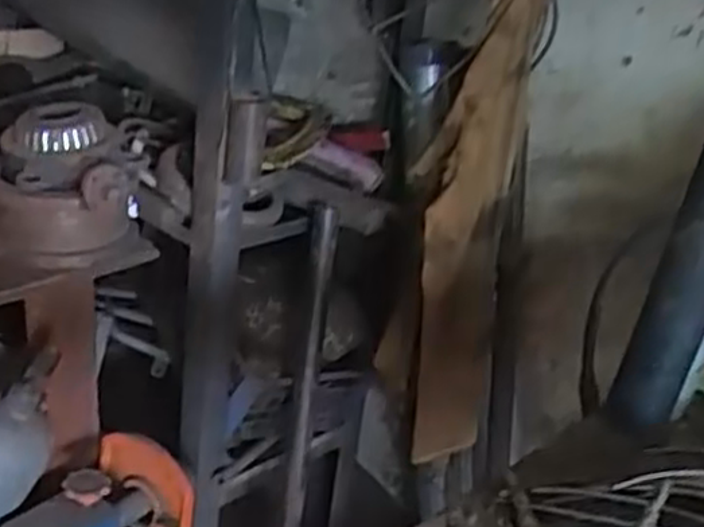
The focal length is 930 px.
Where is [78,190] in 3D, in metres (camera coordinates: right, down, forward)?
(-0.354, -0.096, 1.179)

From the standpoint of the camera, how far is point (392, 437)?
171.7 centimetres

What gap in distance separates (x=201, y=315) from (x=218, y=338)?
0.067 metres

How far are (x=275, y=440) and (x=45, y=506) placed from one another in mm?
414

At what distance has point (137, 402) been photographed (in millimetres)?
1604

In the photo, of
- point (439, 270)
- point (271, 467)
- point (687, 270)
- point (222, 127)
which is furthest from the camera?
point (271, 467)

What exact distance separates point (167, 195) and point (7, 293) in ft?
0.929

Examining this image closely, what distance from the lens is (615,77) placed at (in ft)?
4.271

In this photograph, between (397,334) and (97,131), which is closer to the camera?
(97,131)

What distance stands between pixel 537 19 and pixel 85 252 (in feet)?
2.108

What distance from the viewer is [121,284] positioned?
1517 mm

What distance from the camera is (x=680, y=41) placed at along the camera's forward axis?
4.080 feet

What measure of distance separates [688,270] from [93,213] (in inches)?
28.59

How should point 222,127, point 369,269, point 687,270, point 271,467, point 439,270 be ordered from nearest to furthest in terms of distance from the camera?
point 687,270 < point 222,127 < point 439,270 < point 271,467 < point 369,269

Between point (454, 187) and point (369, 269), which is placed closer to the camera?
point (454, 187)

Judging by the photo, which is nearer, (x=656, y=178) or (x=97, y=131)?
(x=97, y=131)

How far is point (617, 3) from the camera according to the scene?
1.255 metres

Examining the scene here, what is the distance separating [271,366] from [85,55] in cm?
72.6

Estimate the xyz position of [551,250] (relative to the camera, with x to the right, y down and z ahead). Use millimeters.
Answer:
(288, -18, 1416)

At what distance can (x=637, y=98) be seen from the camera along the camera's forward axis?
130.9 centimetres

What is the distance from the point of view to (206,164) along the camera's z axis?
1.204 meters

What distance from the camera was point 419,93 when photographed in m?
1.296

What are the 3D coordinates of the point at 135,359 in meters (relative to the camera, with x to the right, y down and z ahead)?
(-0.392, 0.175, 1.653)
